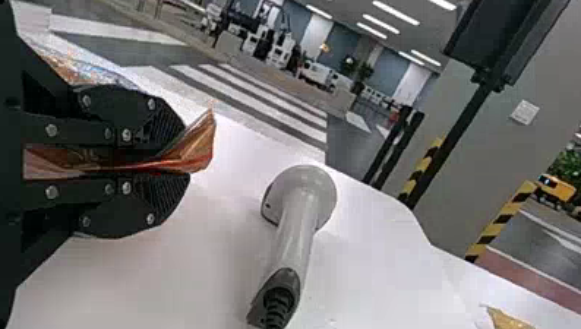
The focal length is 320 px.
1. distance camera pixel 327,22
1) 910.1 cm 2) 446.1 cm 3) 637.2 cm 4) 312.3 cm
1) 910.1 cm
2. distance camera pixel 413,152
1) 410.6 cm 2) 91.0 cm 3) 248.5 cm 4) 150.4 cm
3) 248.5 cm
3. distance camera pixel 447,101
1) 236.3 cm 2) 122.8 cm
1) 236.3 cm
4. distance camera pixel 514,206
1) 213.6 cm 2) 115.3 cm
1) 213.6 cm
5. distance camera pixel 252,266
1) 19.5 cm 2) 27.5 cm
2) 27.5 cm
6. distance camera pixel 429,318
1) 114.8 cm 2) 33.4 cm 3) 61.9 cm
2) 33.4 cm
